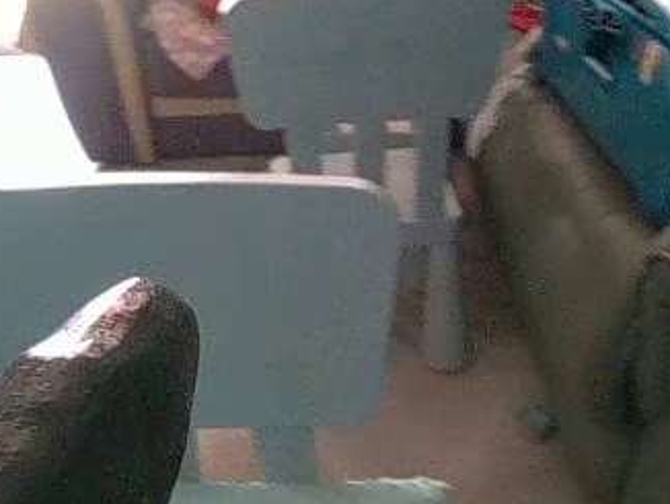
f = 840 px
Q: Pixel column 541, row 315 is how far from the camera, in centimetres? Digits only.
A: 102.9
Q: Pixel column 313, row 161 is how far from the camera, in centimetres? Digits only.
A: 120.3
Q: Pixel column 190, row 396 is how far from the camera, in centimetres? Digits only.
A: 10.0
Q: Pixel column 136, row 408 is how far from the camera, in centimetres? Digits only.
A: 8.0
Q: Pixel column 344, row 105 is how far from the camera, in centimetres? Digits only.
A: 114.9
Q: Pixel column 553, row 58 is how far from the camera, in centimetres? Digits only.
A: 121.7
